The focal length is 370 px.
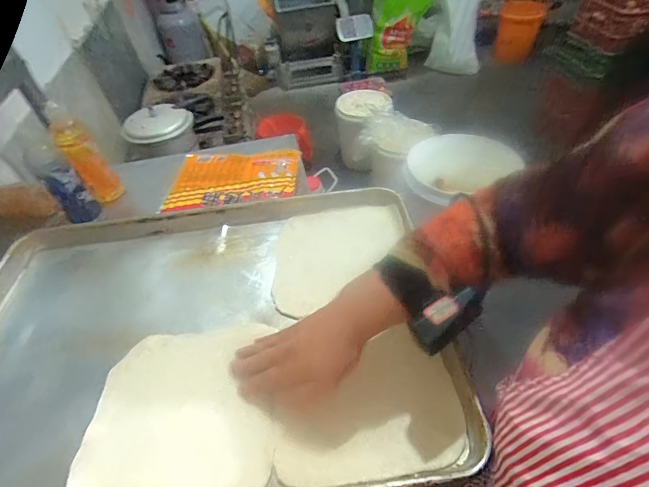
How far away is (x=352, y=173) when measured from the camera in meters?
2.005

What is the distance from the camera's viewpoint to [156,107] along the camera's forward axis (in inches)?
59.47

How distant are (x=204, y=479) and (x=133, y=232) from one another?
0.381 metres

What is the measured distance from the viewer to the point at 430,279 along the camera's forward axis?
34.5 centimetres

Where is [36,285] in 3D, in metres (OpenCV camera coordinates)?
(-0.430, 0.063, 0.548)

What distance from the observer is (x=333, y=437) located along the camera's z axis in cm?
36.4

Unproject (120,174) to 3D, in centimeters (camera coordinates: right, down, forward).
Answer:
(-49.7, -16.9, 89.7)

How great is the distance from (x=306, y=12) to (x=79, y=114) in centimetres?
162.4

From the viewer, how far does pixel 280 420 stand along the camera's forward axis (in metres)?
0.378

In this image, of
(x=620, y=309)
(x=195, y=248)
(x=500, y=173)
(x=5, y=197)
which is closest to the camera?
(x=620, y=309)

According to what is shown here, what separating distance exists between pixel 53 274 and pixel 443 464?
589mm

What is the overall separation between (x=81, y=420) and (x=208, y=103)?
6.327 ft

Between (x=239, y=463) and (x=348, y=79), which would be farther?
(x=348, y=79)

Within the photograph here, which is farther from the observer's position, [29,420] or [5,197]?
[5,197]

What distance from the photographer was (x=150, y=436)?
0.385 meters

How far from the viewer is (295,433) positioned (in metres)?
0.373

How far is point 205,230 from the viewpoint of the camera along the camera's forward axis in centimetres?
58.6

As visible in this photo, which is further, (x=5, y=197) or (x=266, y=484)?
(x=5, y=197)

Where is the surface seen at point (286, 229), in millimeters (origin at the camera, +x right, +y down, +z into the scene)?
(-59, -21, 570)

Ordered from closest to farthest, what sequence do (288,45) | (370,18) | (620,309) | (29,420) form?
(620,309)
(29,420)
(370,18)
(288,45)

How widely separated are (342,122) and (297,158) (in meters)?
1.190

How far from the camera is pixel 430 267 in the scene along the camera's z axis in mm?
343

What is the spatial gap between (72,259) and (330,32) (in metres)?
2.495
